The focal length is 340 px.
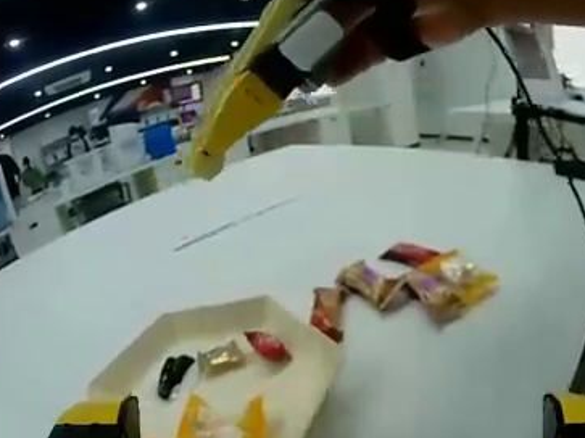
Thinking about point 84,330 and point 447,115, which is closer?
point 84,330

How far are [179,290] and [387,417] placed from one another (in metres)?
0.325

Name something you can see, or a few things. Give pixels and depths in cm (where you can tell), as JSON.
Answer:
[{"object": "printed wrapper", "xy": [221, 356], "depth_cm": 27.5}, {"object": "tray", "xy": [298, 385], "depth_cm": 23.9}, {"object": "orange-and-clear wrapper", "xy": [215, 432]}]

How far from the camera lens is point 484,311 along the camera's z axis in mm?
272

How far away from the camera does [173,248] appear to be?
0.586 meters

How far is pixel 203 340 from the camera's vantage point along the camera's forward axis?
31.4 cm

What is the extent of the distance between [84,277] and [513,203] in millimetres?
783

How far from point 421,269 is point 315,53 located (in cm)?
24.6

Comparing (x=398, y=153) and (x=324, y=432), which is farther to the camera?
(x=398, y=153)

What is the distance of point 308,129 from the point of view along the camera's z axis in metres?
3.302

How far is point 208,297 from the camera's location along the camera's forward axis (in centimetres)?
40.5

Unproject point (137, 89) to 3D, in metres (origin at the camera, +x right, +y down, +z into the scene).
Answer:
(-2.987, -2.507, 5.695)

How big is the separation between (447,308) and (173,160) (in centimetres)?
242.9

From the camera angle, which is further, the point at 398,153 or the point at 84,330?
the point at 398,153

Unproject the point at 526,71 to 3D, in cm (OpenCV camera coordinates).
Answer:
(63.2, -44.1, 72.6)

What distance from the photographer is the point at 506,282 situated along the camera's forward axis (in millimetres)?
303

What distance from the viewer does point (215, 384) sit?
0.838 ft

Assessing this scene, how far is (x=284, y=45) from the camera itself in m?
0.166
